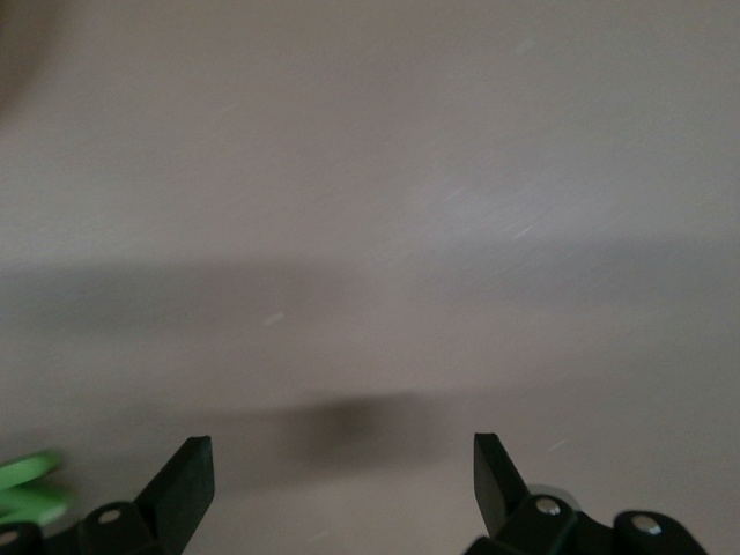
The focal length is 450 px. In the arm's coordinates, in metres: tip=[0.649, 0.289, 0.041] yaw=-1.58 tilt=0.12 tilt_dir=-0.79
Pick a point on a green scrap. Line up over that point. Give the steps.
Green scrap: pixel (29, 486)
Spot straight below the gripper: (340, 406)
Offset right in the picture ≈ -0.136 m
Offset up in the picture ≈ -0.029 m
Picture right, in the arm's axes = (cos(yaw), sin(yaw)) = (cos(-1.58), sin(-1.58)) = (-0.009, -1.000)
Picture up, in the arm's axes = (-sin(yaw), cos(yaw)) = (1.000, -0.009)
Move = offset right * picture right + offset up * picture up = -0.136 * (-0.009, -1.000) + (-0.029) * (1.000, -0.009) = (-0.028, 0.136) m
Goal = tip + move = (0.649, 0.289) + (-0.028, 0.136) = (0.621, 0.425) m
Distance to move = sqrt((-0.028)^2 + 0.136^2) = 0.139 m
Lined up already (within 0.02 m)? 0.139 >= 0.02, so no
